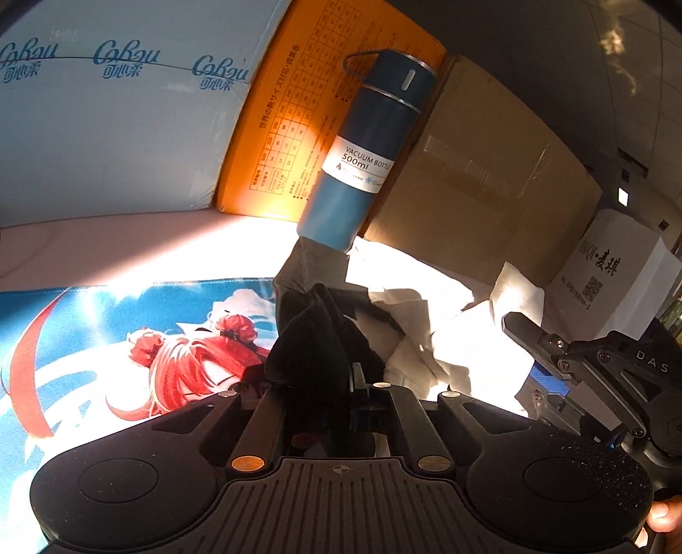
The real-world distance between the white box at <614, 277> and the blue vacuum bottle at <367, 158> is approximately 49.6 centimeters.
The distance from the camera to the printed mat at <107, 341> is 13.6 centimeters.
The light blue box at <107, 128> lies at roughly 17.1 centimeters from the camera.
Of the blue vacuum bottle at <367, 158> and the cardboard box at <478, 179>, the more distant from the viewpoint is the cardboard box.
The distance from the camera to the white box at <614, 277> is 41.9 centimeters.
